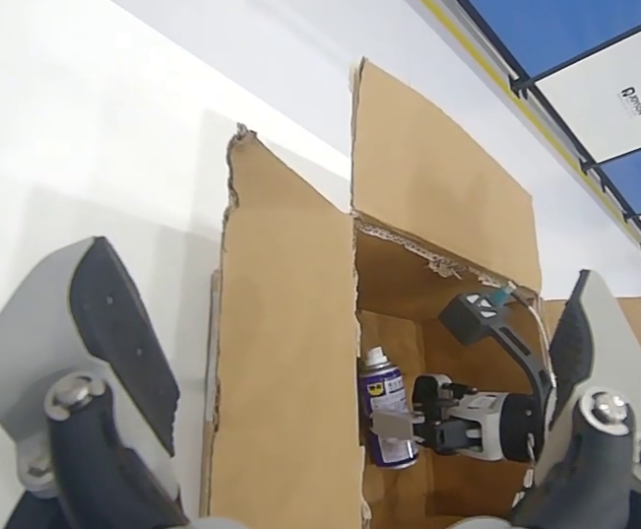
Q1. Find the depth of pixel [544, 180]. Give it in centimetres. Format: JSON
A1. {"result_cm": 309.5}

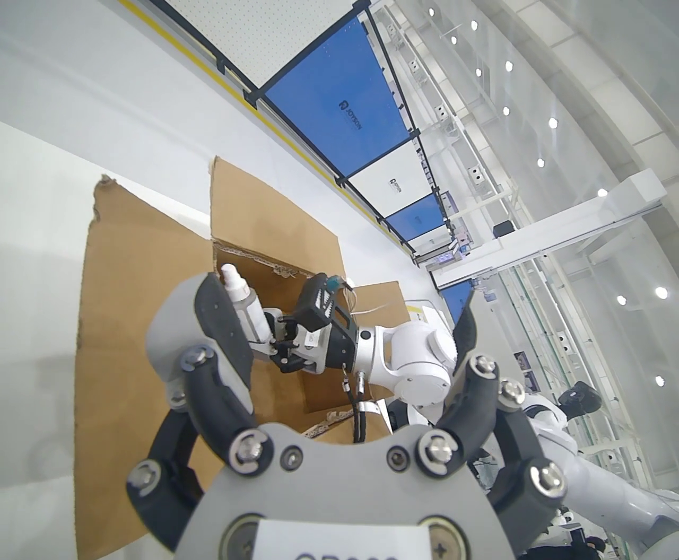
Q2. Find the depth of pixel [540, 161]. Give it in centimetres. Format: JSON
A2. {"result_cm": 540.0}

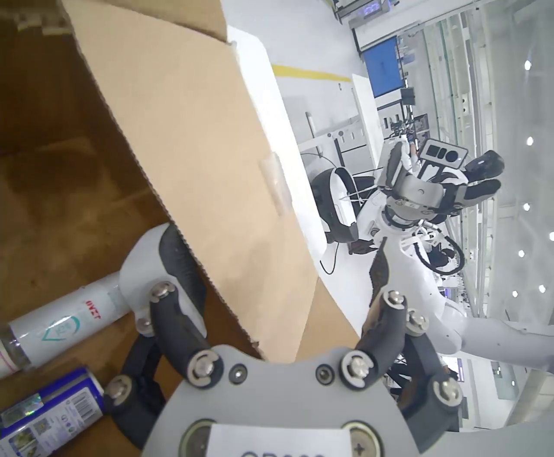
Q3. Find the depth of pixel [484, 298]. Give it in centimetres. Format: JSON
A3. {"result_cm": 533.4}

